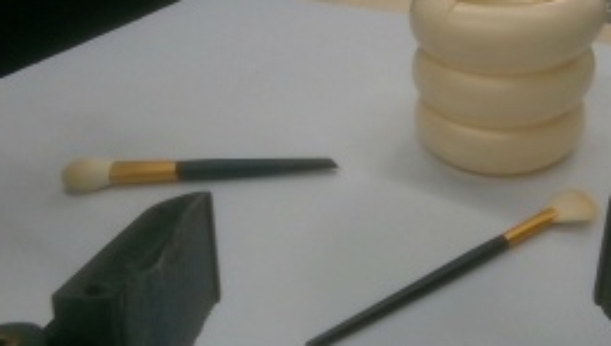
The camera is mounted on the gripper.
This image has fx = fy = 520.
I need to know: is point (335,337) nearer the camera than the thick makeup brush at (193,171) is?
yes
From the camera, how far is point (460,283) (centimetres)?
Around 23.5 centimetres.
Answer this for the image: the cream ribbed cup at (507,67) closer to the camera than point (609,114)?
yes
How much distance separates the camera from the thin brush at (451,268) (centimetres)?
About 23.7 centimetres.
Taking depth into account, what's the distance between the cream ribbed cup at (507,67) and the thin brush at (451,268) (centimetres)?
Somewhere around 10.3 centimetres.
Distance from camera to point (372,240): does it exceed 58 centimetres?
no
